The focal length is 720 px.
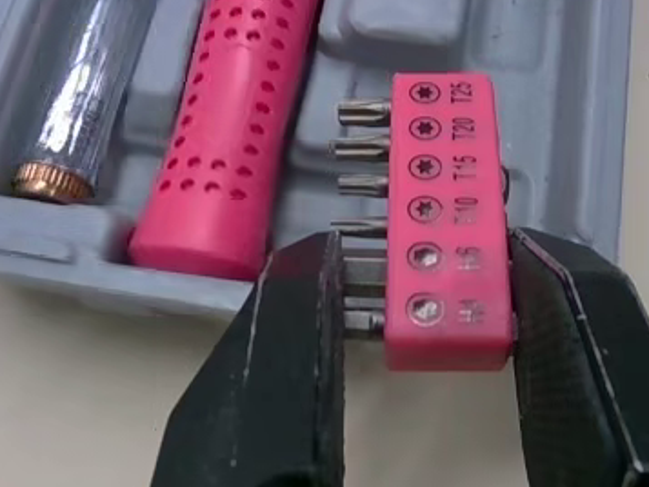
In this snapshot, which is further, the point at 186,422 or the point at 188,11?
the point at 188,11

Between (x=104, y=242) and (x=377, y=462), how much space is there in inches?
2.30

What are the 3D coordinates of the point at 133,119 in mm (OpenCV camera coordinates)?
(-36, -23, 141)

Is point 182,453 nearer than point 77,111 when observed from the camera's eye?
Yes

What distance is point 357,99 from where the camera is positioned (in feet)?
0.439

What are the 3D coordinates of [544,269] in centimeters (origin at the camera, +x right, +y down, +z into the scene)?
(2.5, 0.3, 7.9)

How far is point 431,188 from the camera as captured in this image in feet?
0.339

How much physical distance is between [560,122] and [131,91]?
0.270ft

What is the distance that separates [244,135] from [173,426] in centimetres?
7.1

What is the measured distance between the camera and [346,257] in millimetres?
108

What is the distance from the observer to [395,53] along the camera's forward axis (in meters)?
0.135

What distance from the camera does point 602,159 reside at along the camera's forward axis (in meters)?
0.116

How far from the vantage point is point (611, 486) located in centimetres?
5.6

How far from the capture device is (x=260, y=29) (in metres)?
0.135

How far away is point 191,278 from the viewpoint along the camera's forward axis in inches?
4.53

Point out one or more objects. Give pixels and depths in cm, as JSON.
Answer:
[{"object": "pink plastic bit holder", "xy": [444, 224], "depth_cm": 9.7}]

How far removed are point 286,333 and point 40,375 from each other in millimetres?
80

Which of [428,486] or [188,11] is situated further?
[188,11]
